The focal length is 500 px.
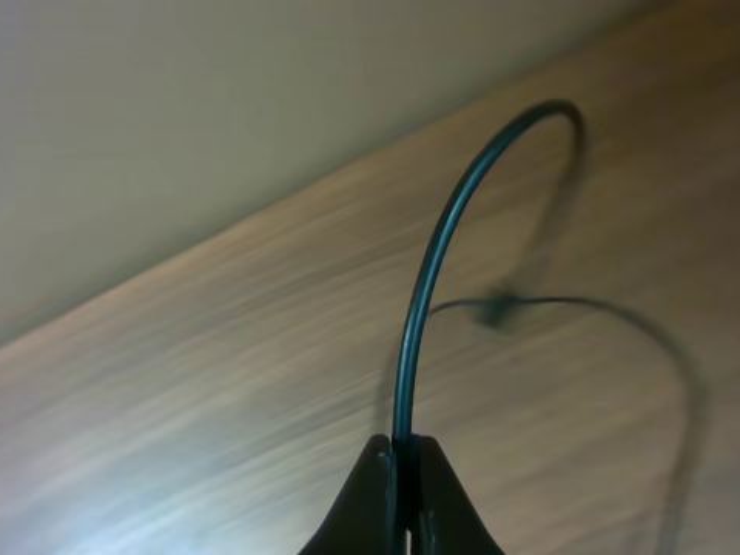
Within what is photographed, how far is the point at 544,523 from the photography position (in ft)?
1.124

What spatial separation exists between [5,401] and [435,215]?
1.540 ft

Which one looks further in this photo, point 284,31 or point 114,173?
point 114,173

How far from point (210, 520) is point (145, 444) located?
0.097m

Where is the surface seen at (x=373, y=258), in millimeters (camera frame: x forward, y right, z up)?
(471, 5, 18)

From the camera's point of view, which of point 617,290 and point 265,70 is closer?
point 617,290

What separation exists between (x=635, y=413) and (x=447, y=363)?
0.478ft

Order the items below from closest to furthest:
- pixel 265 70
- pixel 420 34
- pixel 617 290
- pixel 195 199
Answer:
1. pixel 617 290
2. pixel 265 70
3. pixel 420 34
4. pixel 195 199

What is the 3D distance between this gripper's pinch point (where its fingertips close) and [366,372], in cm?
33.6

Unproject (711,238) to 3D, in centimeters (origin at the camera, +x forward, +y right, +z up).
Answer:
(38.8, 28.0, 3.2)

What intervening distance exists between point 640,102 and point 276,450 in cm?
46.0

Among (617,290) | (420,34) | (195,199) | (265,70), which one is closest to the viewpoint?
(617,290)

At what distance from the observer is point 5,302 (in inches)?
20.17

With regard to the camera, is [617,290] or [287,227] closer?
[617,290]

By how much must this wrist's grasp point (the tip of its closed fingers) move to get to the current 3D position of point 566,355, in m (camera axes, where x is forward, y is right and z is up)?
(0.290, 0.149, -0.027)

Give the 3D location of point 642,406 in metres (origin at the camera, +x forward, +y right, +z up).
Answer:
(0.354, 0.201, -0.095)

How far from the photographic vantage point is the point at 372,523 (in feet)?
0.204

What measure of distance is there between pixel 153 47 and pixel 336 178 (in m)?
0.204

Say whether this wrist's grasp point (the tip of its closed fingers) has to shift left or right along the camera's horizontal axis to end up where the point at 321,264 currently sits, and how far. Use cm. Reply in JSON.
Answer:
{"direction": "left", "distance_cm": 5.2}

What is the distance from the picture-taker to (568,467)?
1.156 ft

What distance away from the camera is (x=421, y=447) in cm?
8.4

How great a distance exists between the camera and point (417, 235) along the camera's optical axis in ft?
1.536

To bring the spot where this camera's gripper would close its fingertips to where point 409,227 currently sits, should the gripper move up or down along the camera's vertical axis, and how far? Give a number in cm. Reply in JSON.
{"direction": "up", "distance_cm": 8.2}

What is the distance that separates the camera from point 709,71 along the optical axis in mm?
450

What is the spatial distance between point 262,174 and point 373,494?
1.578 feet

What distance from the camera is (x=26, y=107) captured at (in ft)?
1.236

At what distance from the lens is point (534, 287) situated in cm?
41.5
